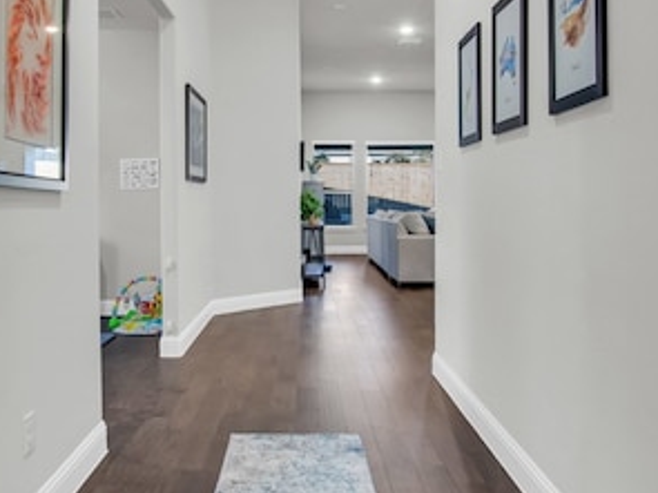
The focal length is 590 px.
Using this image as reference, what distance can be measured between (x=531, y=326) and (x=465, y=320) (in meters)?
0.79

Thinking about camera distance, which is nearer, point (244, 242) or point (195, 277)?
point (195, 277)

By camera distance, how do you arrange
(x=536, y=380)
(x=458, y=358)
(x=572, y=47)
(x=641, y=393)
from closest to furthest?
1. (x=641, y=393)
2. (x=572, y=47)
3. (x=536, y=380)
4. (x=458, y=358)

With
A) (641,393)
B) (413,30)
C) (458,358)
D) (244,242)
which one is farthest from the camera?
(413,30)

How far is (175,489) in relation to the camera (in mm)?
2152

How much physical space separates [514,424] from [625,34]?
1.41 m

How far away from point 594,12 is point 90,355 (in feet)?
6.69

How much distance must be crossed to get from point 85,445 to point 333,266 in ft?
23.3

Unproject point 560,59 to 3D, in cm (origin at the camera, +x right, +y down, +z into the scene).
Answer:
(69, -57, 176)

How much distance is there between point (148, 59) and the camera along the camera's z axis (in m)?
5.01

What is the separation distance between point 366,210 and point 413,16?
16.7 feet

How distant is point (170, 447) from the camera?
250 cm

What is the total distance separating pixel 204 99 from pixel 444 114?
7.42 feet

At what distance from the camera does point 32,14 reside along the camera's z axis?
166 centimetres

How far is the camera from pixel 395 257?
706 centimetres

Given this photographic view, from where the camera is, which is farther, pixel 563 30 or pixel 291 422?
pixel 291 422

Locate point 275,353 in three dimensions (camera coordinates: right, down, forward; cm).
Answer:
(-36, 68, 394)

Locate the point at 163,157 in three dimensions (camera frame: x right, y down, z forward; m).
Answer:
(-1.08, -0.59, 3.77)

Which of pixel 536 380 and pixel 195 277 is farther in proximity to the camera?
pixel 195 277

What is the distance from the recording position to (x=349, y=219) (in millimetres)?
11143

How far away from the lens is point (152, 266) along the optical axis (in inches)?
203

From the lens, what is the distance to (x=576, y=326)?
1.75 meters

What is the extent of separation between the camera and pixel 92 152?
2.25 m
